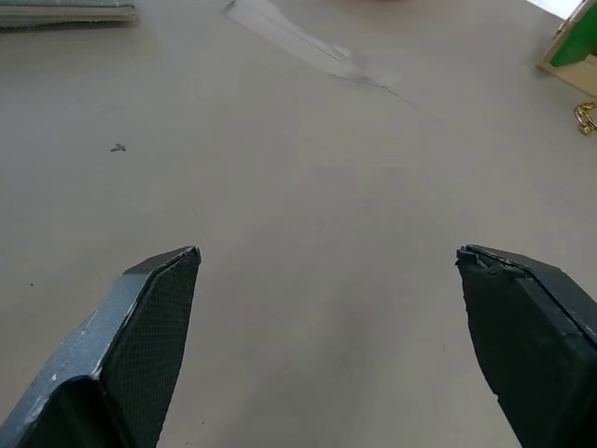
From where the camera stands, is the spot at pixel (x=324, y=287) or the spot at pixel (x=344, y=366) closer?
Closer: the spot at pixel (x=344, y=366)
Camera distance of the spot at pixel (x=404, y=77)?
The camera is 361 millimetres from the spot at pixel (x=404, y=77).
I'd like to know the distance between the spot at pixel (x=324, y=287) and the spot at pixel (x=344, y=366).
Approximately 41 millimetres.
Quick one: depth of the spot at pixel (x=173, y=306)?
83 millimetres or so.
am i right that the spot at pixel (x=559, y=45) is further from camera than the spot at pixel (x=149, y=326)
yes
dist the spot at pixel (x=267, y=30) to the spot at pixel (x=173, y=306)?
About 340 millimetres, straight-line.
